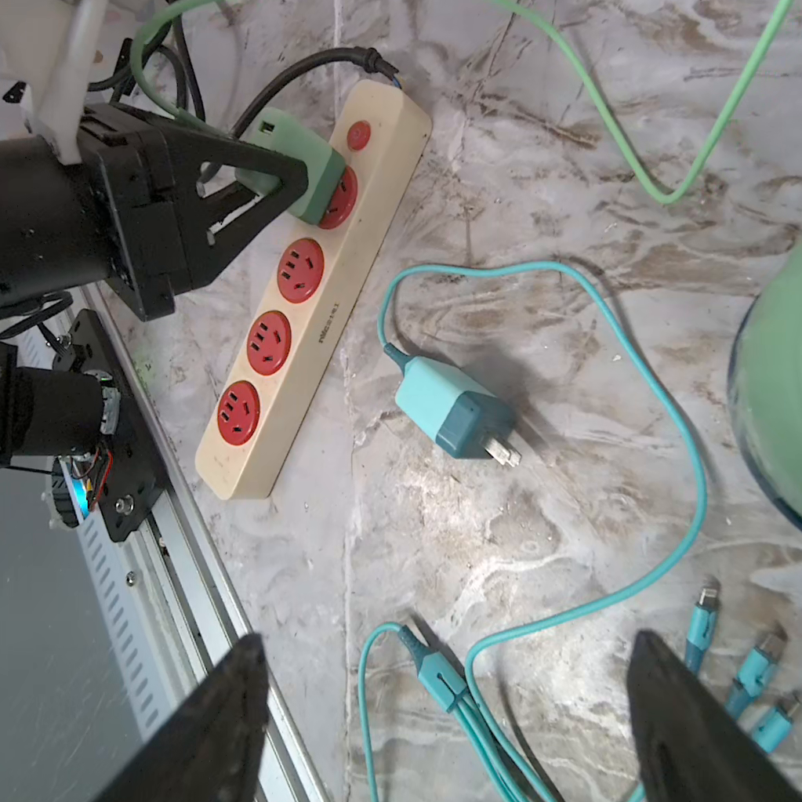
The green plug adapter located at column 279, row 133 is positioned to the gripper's left.
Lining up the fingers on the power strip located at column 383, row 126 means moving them thirty-nine millimetres to the left and sixty-five millimetres up.
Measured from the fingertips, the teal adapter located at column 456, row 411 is one hundred thirty-seven millimetres away.
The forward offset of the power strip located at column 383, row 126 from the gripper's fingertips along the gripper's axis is two hundred fifty-six millimetres.
